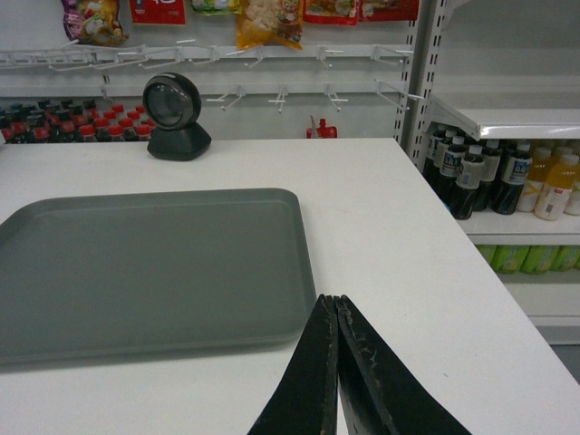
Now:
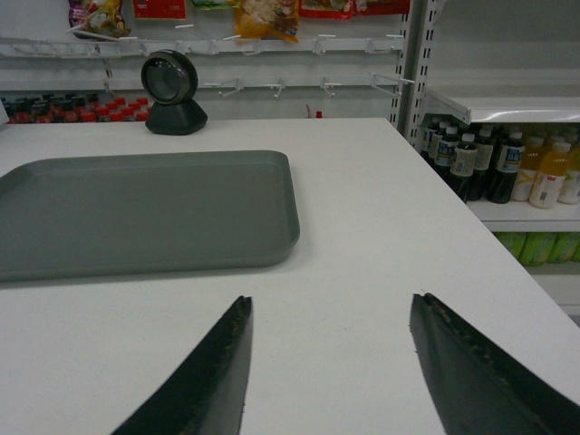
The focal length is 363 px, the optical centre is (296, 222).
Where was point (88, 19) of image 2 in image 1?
[84, 25]
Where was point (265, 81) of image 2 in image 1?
[268, 87]
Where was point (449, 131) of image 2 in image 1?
[455, 142]
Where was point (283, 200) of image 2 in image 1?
[295, 252]
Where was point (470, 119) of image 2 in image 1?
[479, 135]
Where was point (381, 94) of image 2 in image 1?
[386, 102]
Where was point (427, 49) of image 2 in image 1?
[434, 55]
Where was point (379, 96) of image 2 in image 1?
[384, 103]
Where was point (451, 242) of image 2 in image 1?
[471, 308]
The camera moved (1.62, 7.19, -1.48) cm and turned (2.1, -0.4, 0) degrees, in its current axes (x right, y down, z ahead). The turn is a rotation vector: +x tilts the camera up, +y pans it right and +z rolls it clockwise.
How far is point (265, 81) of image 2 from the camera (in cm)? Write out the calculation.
Match in image 1: (268, 87)
Lens distortion: small
With the camera's turn undone = (268, 87) rotated by (-2.1, 0.4, 0) degrees = (271, 102)
Disparity in y = 102 - 81 = 21 px
Pixels from centre = 102 - 222 = -120 px
Depth = (focal length × move down - pixels from centre × move ahead) / disparity = (363 × 7.19 - (-120) × (-1.48)) / 21 = (2609.97 - 177.6) / 21 = 2432.37 / 21 = 115.8 cm
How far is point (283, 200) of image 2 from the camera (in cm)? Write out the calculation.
Match in image 1: (295, 252)
Lens distortion: small
With the camera's turn undone = (295, 252) rotated by (-2.1, 0.4, 0) degrees = (298, 265)
Disparity in y = 265 - 200 = 65 px
Pixels from centre = 265 - 222 = 43 px
Depth = (focal length × move down - pixels from centre × move ahead) / disparity = (363 × 7.19 - 43 × (-1.48)) / 65 = (2609.97 - (-63.64)) / 65 = 2673.61 / 65 = 41.1 cm
